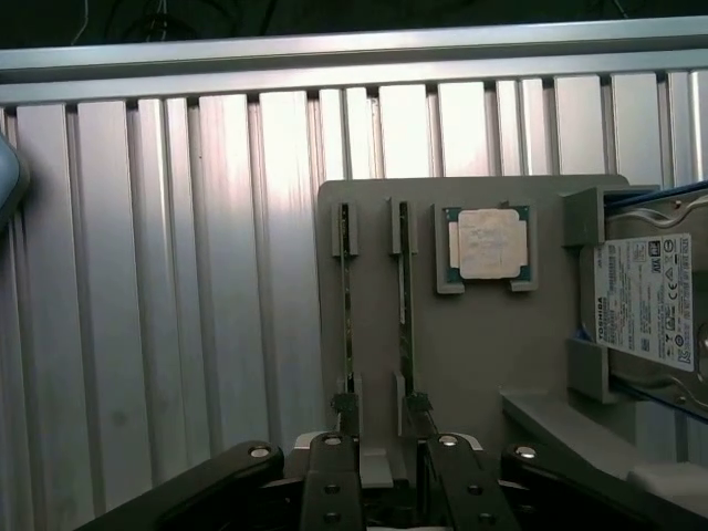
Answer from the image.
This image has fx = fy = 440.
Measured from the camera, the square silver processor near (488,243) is 27 centimeters away.
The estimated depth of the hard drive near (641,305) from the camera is 22 centimeters.
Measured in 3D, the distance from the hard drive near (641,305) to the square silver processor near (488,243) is 9 centimeters.
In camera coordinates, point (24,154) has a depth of 29 centimeters.
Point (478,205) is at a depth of 28 centimeters.
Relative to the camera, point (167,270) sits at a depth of 29 centimeters.
